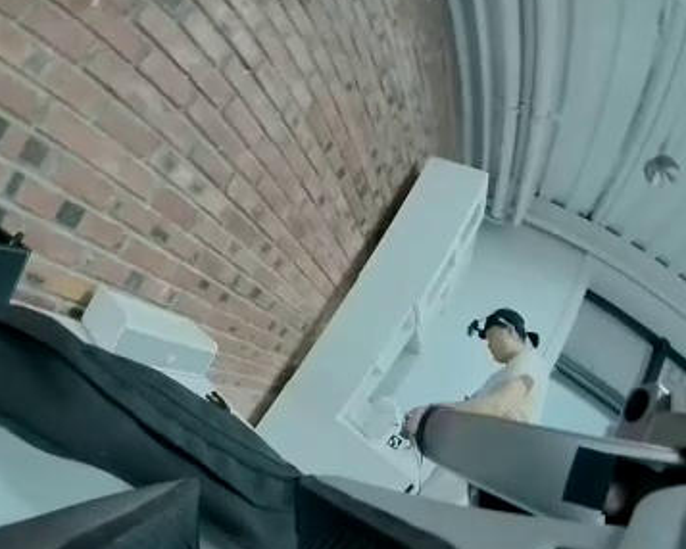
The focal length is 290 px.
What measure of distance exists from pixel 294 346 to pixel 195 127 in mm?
880

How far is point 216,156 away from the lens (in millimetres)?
568

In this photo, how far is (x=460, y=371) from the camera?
2.01 m

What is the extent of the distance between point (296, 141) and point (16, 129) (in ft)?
2.02

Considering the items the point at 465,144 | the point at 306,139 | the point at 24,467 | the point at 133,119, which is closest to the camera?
the point at 24,467

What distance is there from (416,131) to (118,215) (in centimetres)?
124.0

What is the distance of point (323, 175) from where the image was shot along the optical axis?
0.90 m

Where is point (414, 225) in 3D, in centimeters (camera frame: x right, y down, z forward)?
(28.7, -19.8, 124.7)

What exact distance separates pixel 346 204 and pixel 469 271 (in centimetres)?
158.5

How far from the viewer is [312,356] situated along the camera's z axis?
111.5 centimetres

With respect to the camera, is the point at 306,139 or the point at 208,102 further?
the point at 306,139

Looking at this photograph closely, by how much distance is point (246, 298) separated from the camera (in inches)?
31.84

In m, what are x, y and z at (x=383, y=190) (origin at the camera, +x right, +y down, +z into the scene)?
(0.170, -0.339, 1.250)

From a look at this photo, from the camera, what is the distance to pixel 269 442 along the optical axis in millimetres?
1000

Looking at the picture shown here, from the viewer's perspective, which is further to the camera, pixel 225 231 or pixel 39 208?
pixel 225 231

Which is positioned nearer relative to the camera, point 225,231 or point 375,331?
point 225,231

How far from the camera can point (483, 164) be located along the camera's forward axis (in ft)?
6.64

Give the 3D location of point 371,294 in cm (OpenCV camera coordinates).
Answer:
(11.2, 7.6, 116.8)

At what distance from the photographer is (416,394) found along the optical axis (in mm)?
1985

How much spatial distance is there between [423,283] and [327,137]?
611 millimetres

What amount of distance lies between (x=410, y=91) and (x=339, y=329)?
0.98 metres

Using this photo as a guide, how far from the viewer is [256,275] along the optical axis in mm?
807

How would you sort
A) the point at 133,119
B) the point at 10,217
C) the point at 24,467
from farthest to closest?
the point at 133,119
the point at 10,217
the point at 24,467
